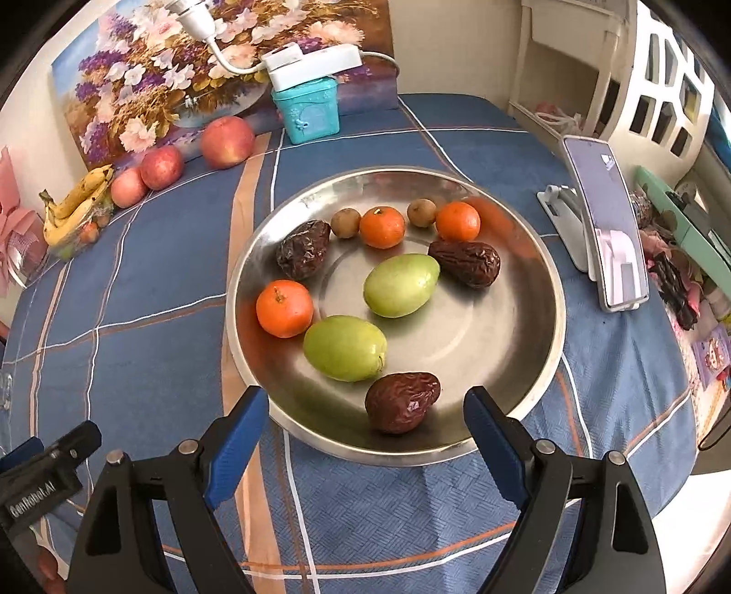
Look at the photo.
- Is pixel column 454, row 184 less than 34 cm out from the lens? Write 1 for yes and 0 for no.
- 1
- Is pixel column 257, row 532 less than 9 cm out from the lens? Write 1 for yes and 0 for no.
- 0
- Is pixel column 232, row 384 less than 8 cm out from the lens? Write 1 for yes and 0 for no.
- 0
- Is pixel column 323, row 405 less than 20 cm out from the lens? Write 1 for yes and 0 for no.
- 1
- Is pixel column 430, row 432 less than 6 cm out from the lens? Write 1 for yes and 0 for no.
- 0
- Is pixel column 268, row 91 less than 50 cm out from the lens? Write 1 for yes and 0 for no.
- 1
